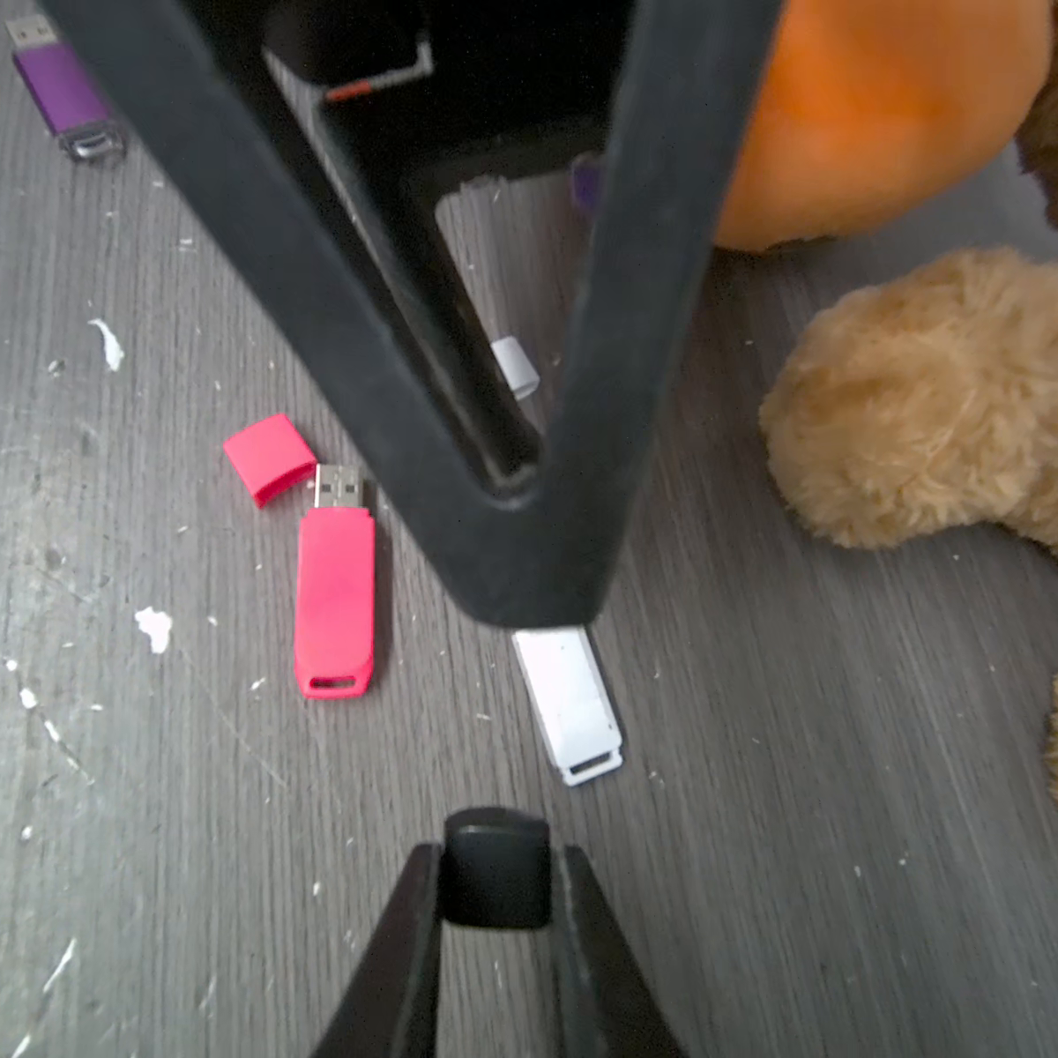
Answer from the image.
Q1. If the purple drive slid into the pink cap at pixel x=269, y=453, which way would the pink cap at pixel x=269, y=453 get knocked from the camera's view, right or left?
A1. right

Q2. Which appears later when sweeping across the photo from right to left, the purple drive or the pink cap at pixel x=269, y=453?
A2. the purple drive

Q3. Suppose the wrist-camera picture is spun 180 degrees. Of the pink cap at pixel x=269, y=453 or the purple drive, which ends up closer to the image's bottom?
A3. the purple drive

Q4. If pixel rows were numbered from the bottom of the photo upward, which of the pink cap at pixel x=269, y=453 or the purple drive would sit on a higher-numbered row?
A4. the purple drive

